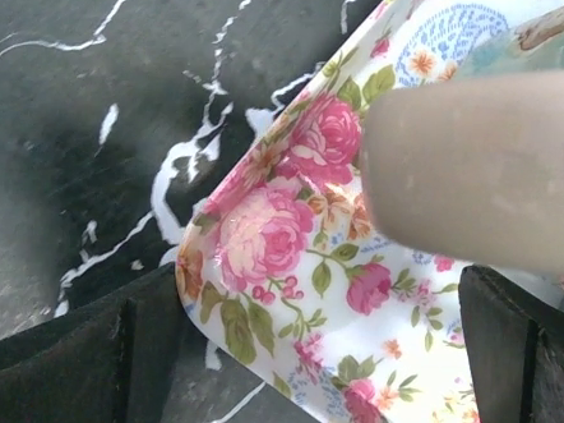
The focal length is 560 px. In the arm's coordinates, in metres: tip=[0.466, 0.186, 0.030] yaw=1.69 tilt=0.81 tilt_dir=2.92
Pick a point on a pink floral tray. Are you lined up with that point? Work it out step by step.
Pink floral tray: pixel (324, 304)
Going straight down, the gripper lands at: (313, 268)
Gap right in the image ~ 0.003 m
Gap up in the image ~ -0.010 m
Image right, in the arm's axes = (cos(yaw), sin(yaw)) = (cos(1.69), sin(1.69)) = (-0.119, 0.993)
Image up, in the arm's axes = (-sin(yaw), cos(yaw)) = (-0.993, -0.119)
Move = gap right * image right + gap up * image up = 0.003 * (-0.119, 0.993) + (-0.010) * (-0.993, -0.119) = (0.010, 0.004) m
Target = tip + move = (0.466, 0.186) + (0.010, 0.004) = (0.476, 0.190) m
Distance to move = sqrt(0.010**2 + 0.004**2) = 0.011 m
Lined up (within 0.02 m)? 0.011 < 0.02, so yes
